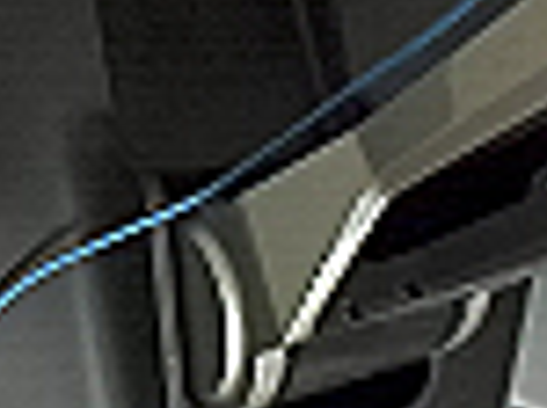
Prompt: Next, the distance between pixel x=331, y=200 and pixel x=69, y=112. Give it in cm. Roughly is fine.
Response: Somewhere around 17 centimetres.

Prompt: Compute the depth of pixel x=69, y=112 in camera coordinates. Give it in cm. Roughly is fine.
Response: 38 centimetres.

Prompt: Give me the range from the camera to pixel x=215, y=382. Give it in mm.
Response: Approximately 350 millimetres.

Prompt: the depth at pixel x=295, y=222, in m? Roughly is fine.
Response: Pixel x=295, y=222 sits about 0.33 metres away.

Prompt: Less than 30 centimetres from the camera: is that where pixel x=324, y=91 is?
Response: No.

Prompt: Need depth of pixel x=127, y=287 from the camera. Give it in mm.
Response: Approximately 365 millimetres.

